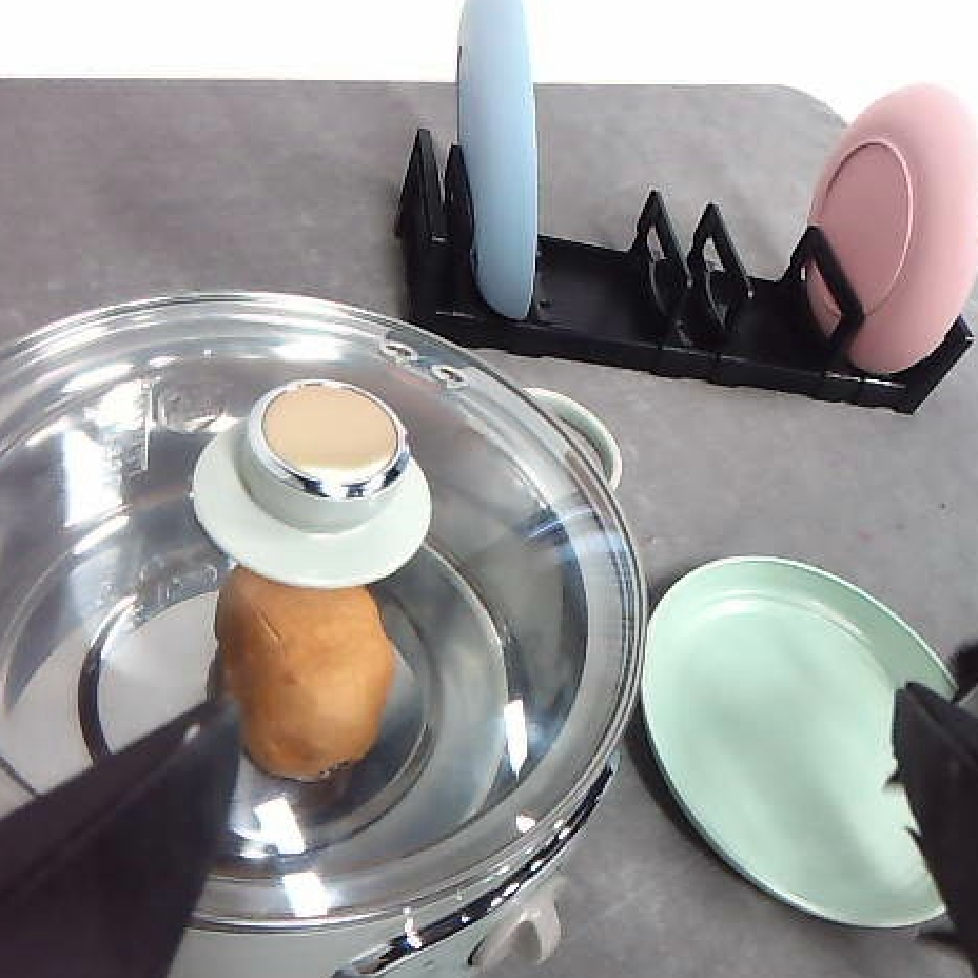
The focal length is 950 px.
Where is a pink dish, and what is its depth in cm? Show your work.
Position in the image: (903, 220)
Edge pixels: (873, 104), (938, 342)
Size in pixels = √((938 - 873)² + (342 - 104)²) = 247 px
True size ≈ 17.3 cm
Distance = focal length × true size / size in pixels = 950 × 17.3 / 247 = 66.5 cm
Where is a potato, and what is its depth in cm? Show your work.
Position in the image: (304, 677)
Edge pixels: (221, 666), (388, 692)
Size in pixels = √((388 - 221)² + (692 - 666)²) = 169 px
True size ≈ 6.1 cm
Distance = focal length × true size / size in pixels = 950 × 6.1 / 169 = 34.3 cm
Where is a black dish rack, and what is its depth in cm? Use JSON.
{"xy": [724, 327], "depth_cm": 68.3}
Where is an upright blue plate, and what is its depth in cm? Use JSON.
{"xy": [496, 150], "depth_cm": 51.3}
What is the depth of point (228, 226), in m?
0.64
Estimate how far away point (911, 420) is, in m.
0.76
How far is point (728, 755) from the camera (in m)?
0.49
